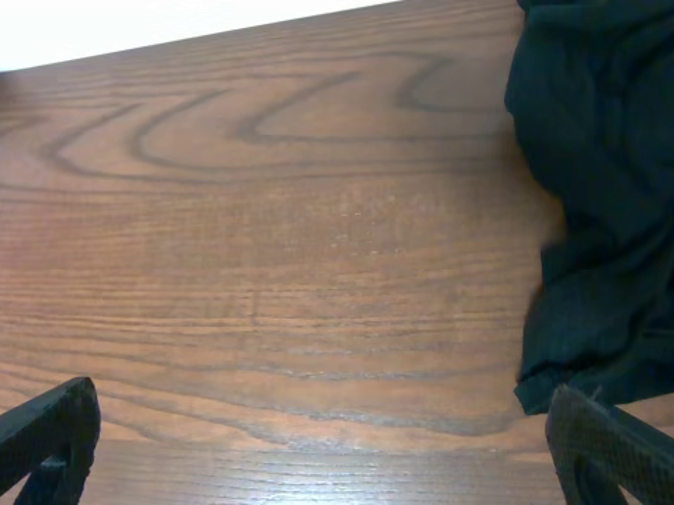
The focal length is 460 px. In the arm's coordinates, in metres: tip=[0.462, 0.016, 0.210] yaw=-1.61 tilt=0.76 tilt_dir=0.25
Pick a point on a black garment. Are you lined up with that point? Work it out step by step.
Black garment: pixel (641, 97)
Spot straight below the gripper: (408, 398)
Error right in the picture ≈ 0.149 m
Error up in the picture ≈ 0.176 m
Picture right, in the arm's axes = (cos(yaw), sin(yaw)) = (cos(-1.61), sin(-1.61)) = (-0.039, -0.999)
Picture up, in the arm's axes = (-sin(yaw), cos(yaw)) = (0.999, -0.039)
Move = error right · picture right + error up · picture up = 0.149 · (-0.039, -0.999) + 0.176 · (0.999, -0.039) = (0.170, -0.156) m
New position = tip + move = (0.462, 0.016) + (0.170, -0.156) = (0.632, -0.140) m
Length of the move = √(0.170² + (-0.156)²) = 0.231 m
Lined up (within 0.02 m)? 0.231 ≥ 0.02, so no
